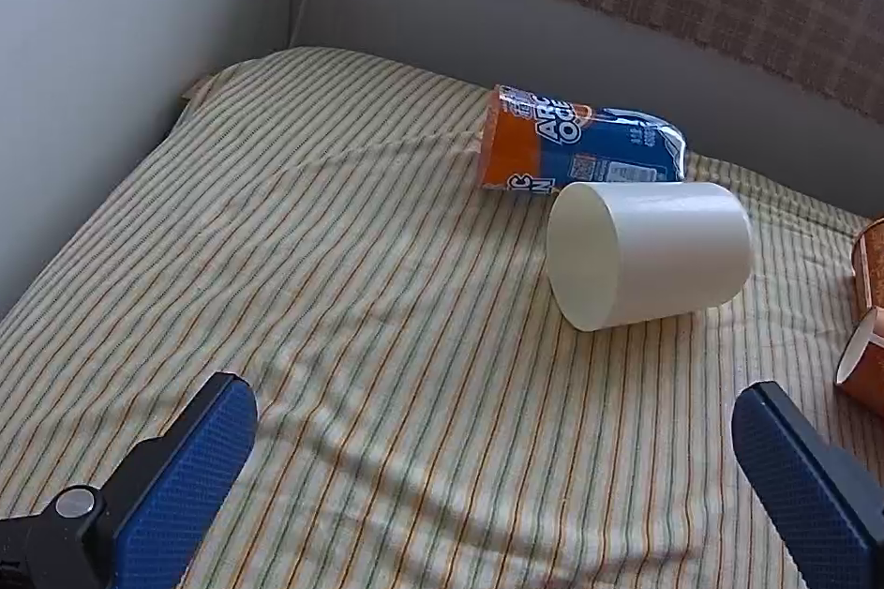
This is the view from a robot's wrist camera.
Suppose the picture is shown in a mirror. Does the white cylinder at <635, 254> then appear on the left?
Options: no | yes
yes
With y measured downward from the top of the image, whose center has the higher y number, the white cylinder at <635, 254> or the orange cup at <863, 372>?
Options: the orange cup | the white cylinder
the orange cup
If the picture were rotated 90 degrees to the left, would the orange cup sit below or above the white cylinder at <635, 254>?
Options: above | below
above
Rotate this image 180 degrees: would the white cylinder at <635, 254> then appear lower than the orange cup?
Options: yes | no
yes
